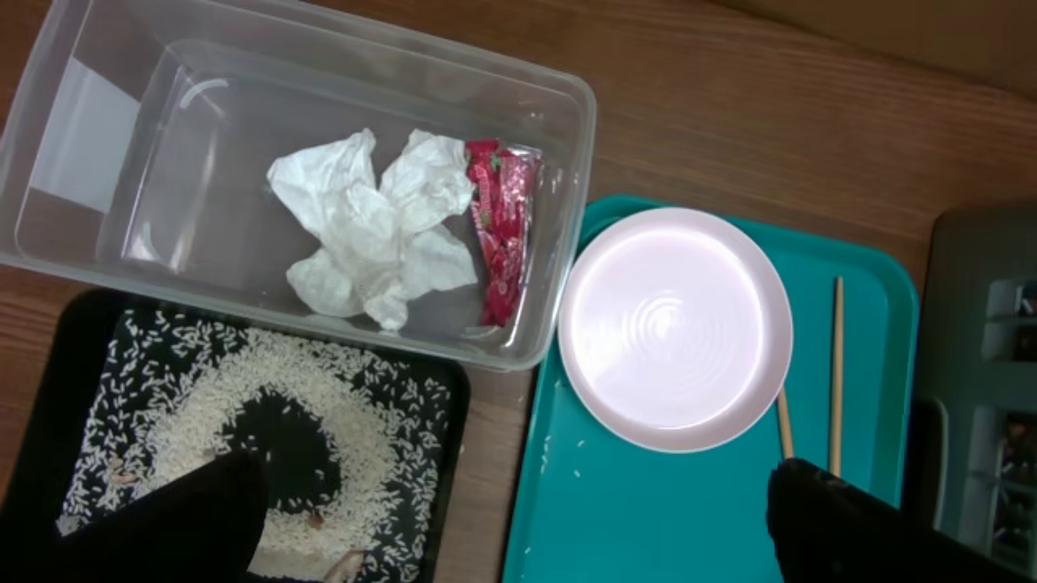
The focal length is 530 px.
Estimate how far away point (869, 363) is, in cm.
43.7
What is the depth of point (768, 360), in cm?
41.6
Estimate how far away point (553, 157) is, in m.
0.395
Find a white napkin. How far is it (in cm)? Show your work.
Location: (391, 258)
Endpoints: (360, 132), (398, 328)
Size in the image = sqrt((398 - 360)^2 + (328 - 132)^2) = 200 px
Real size ≈ 14.7 cm
Distance from the camera = focal length * real size / size in the image = 530 * 14.7 / 200 = 39.0 cm
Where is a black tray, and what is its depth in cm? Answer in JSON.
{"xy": [41, 478], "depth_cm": 35.1}
